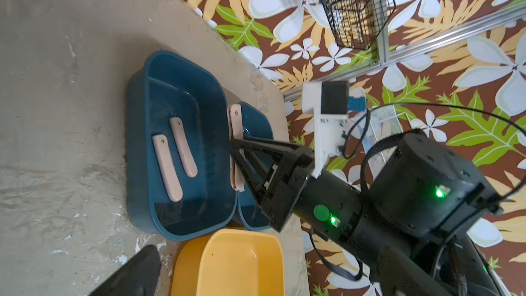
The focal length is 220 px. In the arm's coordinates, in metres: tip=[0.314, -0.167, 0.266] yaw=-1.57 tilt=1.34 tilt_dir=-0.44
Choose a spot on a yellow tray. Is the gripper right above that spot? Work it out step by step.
Yellow tray: pixel (227, 291)
Spot straight below the gripper: (18, 278)
Gap right in the image ≈ 0.291 m
Gap up in the image ≈ -0.004 m
Image right, in the arm's axes = (cos(yaw), sin(yaw)) = (cos(-1.57), sin(-1.57)) = (0.001, -1.000)
Image up, in the arm's axes = (-sin(yaw), cos(yaw)) = (1.000, 0.001)
Move = gap right × image right + gap up × image up = 0.291 × (0.001, -1.000) + (-0.004) × (1.000, 0.001) = (-0.004, -0.291) m
Goal = tip + move = (0.314, -0.167) + (-0.004, -0.291) = (0.310, -0.458) m
Distance to move = √((-0.004)² + (-0.291)²) = 0.291 m
Lined up (within 0.02 m)? 0.291 ≥ 0.02, so no
